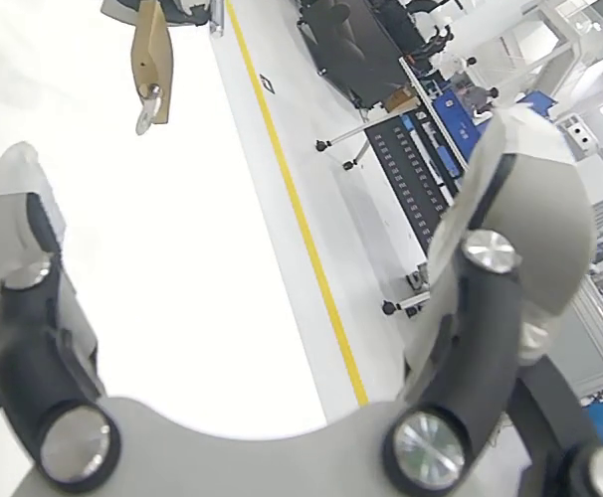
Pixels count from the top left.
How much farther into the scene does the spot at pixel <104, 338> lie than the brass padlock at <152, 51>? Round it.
Around 16 centimeters
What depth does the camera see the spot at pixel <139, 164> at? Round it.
Around 45 centimeters
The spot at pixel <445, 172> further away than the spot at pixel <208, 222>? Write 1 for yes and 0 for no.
1
